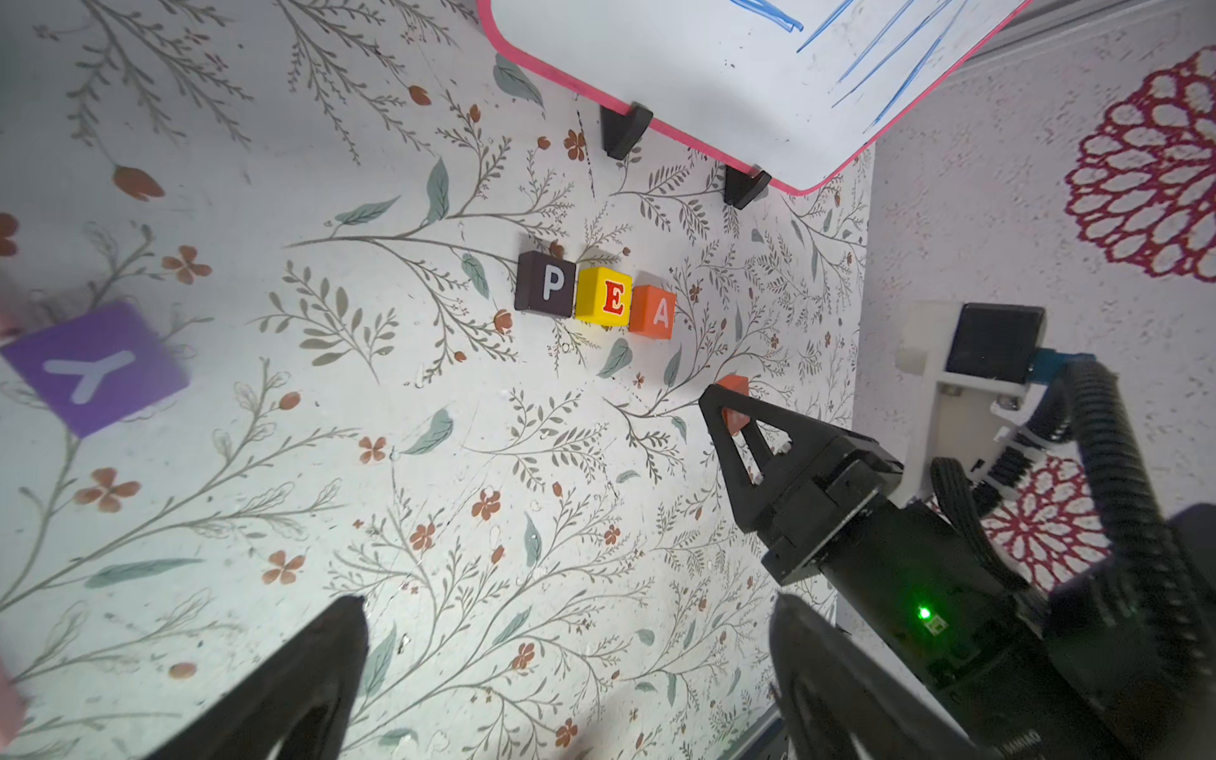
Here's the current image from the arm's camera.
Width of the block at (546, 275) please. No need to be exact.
It's about 3 centimeters across.
